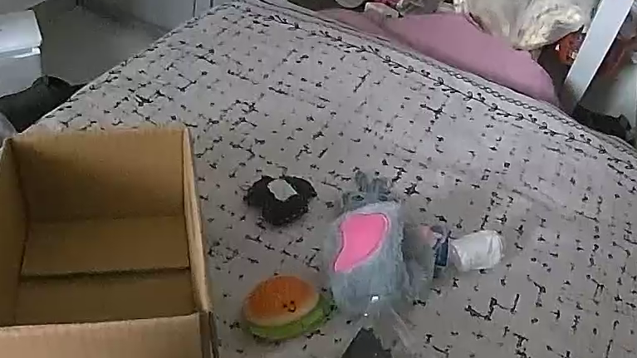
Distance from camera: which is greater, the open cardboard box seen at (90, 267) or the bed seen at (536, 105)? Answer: bed
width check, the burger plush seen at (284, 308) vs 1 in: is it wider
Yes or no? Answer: Yes
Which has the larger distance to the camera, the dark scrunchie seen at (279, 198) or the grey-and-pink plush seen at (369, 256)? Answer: dark scrunchie
